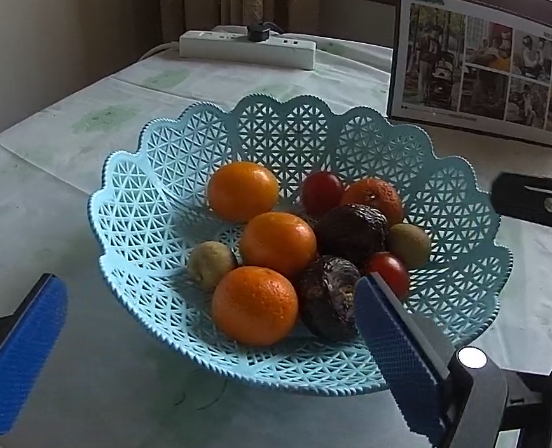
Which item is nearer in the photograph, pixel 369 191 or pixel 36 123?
pixel 369 191

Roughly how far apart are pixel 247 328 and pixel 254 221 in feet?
0.200

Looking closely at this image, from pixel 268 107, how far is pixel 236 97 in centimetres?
13.4

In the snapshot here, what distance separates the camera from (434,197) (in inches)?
9.33

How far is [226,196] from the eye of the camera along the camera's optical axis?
0.226 meters

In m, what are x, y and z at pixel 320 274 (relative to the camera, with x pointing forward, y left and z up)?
(0.183, -0.021, -0.024)

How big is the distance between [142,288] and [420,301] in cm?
14.0

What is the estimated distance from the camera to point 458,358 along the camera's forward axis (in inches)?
2.94

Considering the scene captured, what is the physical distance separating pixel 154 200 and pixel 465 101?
348 millimetres

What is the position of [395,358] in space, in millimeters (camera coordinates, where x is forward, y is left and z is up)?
(86, -29, -32)

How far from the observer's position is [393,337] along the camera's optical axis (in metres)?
0.087

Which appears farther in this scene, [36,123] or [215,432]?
[36,123]

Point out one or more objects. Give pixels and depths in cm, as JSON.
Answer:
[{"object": "light blue lattice basket", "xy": [147, 214], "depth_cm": 21.0}, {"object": "white power strip", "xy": [247, 46], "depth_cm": 47.5}]

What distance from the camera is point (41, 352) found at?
0.086 m

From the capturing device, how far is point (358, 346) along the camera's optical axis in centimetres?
18.1

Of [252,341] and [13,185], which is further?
[13,185]

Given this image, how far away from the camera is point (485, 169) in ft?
1.103

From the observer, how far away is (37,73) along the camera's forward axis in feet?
1.913
